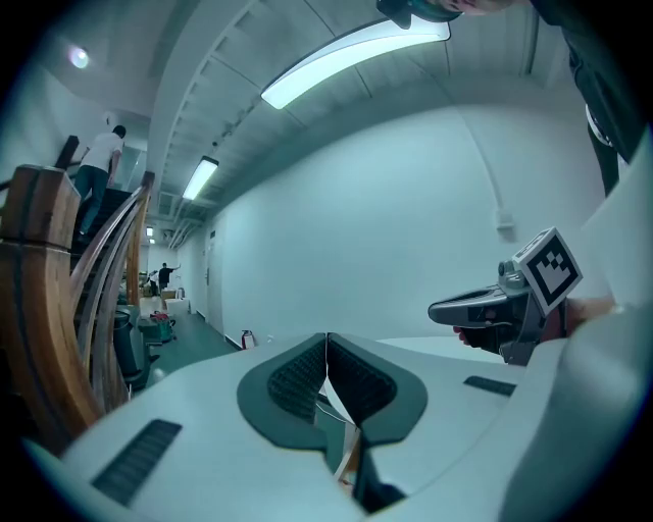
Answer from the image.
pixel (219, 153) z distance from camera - 156 cm
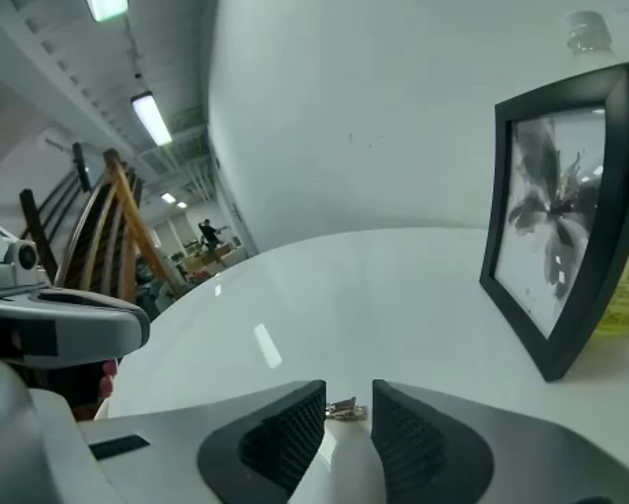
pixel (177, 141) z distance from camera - 278 cm
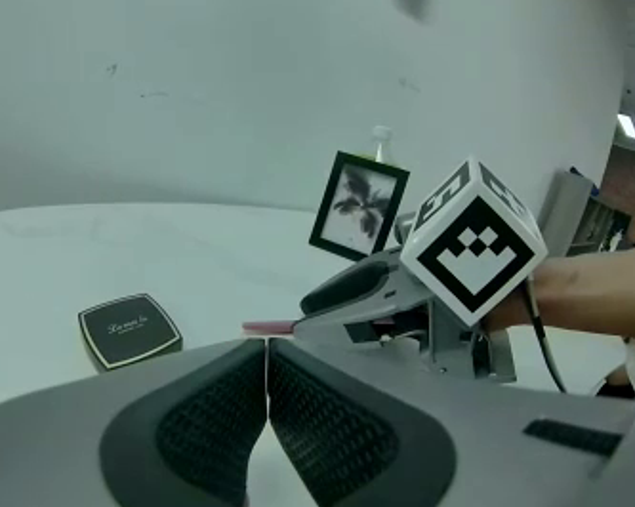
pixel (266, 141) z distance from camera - 50 cm
